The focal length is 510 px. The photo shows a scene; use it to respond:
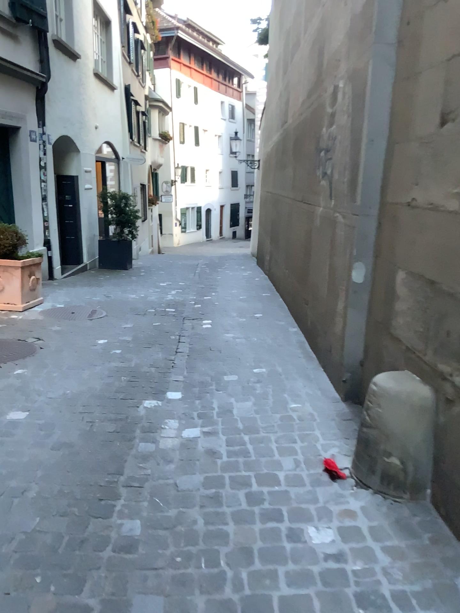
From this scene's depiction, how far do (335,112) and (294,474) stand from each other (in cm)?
233

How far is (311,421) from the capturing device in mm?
2855

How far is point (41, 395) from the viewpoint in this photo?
10.5 feet

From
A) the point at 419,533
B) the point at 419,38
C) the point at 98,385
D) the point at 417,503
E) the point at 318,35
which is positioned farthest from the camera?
the point at 318,35

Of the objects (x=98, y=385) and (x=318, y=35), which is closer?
(x=98, y=385)

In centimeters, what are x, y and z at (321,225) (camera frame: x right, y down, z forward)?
(74, -60, 412)

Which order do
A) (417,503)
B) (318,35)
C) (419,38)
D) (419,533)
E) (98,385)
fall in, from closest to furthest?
(419,533) < (417,503) < (419,38) < (98,385) < (318,35)

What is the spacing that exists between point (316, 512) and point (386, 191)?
5.50 ft

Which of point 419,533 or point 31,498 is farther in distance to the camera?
point 31,498

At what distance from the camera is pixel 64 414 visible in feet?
9.62

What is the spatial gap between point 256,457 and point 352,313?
1053 millimetres

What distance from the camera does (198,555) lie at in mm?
1799

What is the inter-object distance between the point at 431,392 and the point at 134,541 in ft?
4.37

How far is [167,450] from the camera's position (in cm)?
256

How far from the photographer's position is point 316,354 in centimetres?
404

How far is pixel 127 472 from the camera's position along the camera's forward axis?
235 cm

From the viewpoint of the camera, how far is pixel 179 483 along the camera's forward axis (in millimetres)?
2264

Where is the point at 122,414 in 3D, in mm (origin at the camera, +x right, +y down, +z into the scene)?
(-623, 668, 2969)

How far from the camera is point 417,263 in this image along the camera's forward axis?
231 cm

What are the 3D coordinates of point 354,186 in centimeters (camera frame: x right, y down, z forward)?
(73, -66, 298)

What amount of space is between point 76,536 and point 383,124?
245 centimetres

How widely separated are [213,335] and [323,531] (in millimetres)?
3010

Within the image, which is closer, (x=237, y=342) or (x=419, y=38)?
(x=419, y=38)
